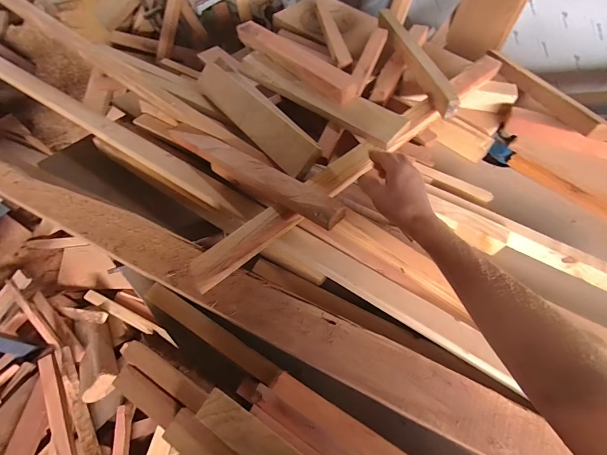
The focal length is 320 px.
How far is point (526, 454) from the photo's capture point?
40.6 centimetres

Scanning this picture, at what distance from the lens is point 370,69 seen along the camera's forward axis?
0.74 meters

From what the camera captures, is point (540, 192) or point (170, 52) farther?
point (170, 52)

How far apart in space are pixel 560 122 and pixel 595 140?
7.2 centimetres

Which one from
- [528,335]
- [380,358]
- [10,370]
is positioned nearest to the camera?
[528,335]

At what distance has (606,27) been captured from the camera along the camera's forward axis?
128.4 centimetres

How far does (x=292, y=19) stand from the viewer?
1033mm

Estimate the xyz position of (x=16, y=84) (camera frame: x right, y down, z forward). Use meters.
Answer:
(-0.787, -0.391, 0.882)

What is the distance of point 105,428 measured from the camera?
1.10m

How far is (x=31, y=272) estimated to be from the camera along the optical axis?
148.6cm

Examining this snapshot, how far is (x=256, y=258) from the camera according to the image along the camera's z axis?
60.7cm

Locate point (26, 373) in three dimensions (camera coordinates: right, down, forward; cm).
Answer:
(-99.4, 52.4, 115.3)

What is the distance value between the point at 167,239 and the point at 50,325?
3.436ft

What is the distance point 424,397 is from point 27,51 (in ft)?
9.60

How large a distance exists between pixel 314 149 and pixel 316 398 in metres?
0.40

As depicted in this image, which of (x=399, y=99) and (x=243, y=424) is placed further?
(x=399, y=99)

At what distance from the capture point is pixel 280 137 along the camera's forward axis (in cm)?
62.3

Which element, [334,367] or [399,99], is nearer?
[334,367]

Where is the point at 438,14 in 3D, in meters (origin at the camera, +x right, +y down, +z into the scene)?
(0.703, -1.107, 1.671)

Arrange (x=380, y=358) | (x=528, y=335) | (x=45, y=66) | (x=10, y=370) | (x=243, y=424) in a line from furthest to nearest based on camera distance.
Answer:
1. (x=45, y=66)
2. (x=10, y=370)
3. (x=380, y=358)
4. (x=243, y=424)
5. (x=528, y=335)

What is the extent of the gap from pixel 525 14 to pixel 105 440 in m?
2.44

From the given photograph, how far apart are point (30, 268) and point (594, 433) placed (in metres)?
1.97

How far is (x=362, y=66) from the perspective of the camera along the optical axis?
73.4cm
